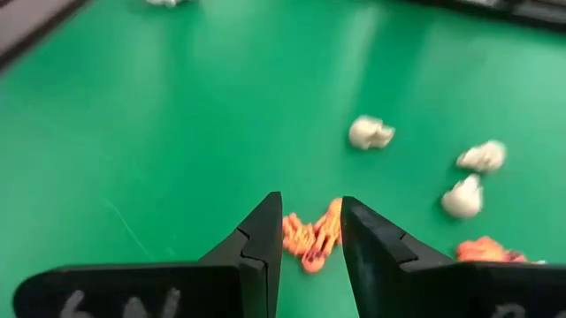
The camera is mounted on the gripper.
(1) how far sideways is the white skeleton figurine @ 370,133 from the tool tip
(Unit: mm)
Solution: Right: 53 mm.
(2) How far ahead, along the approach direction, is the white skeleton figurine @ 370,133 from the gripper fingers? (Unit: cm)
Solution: 11.1 cm.
